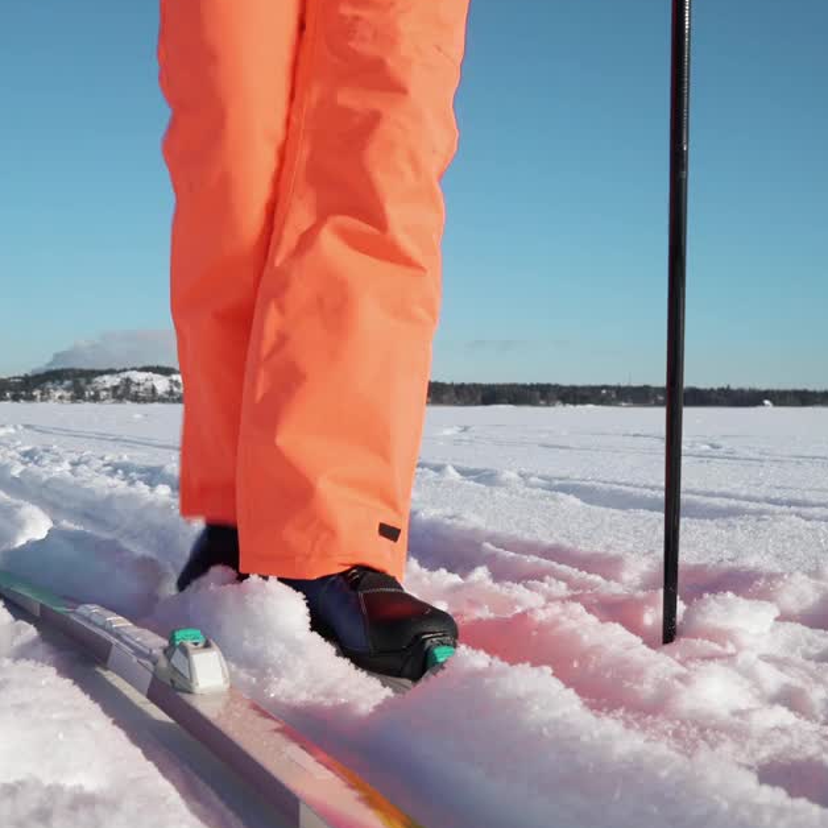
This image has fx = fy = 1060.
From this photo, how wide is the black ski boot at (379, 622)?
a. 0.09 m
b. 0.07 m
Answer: a
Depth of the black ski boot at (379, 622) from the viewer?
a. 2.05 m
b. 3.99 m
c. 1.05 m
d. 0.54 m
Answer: c
